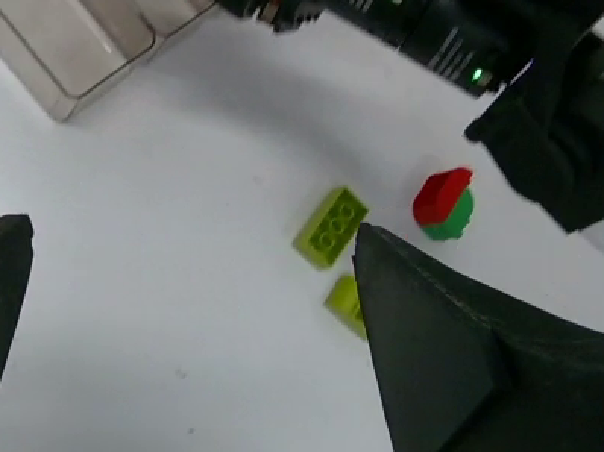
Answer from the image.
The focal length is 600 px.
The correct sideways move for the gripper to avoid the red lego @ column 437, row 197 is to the left.
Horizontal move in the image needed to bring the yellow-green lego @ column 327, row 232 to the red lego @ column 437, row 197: right.
